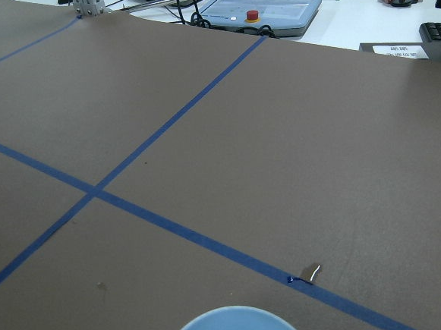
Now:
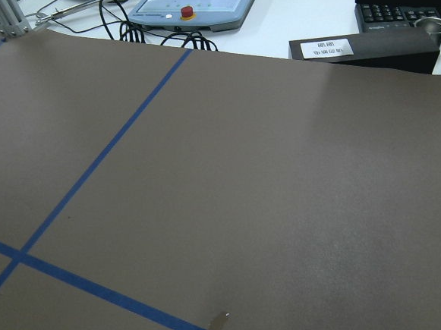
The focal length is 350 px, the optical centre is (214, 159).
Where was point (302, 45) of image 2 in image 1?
[374, 47]
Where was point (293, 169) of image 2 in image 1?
[381, 143]
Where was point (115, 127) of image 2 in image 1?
[191, 93]
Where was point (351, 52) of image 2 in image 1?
[426, 57]
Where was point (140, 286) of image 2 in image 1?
[223, 229]
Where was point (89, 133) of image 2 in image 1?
[164, 96]
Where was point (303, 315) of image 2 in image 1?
[407, 274]
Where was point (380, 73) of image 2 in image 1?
out of view
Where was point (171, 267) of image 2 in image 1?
[256, 216]
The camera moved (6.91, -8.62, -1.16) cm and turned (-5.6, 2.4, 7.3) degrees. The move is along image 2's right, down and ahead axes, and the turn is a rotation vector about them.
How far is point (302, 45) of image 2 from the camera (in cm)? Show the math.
Same point in image 1: (374, 47)
Lens distortion: small
Without the rotation = (374, 47) rotated by (5.6, -2.4, -7.3) degrees = (345, -9)
Parallax in y = -9 - 45 = -54 px
Pixels from centre = -9 - 159 = -168 px
Depth = (focal length * move down - pixels from centre * move ahead) / parallax = (350 * (-8.62) - (-168) * (-1.16)) / (-54) = (-3017 - 194.88) / (-54) = -3211.88 / (-54) = 59.5 cm
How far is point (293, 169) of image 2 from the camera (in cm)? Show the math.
Same point in image 1: (381, 143)
Lens distortion: small
Without the rotation = (381, 143) rotated by (5.6, -2.4, -7.3) degrees = (360, 89)
Parallax in y = 89 - 169 = -80 px
Pixels from centre = 89 - 159 = -70 px
Depth = (focal length * move down - pixels from centre * move ahead) / parallax = (350 * (-8.62) - (-70) * (-1.16)) / (-80) = (-3017 - 81.2) / (-80) = -3098.2 / (-80) = 38.7 cm
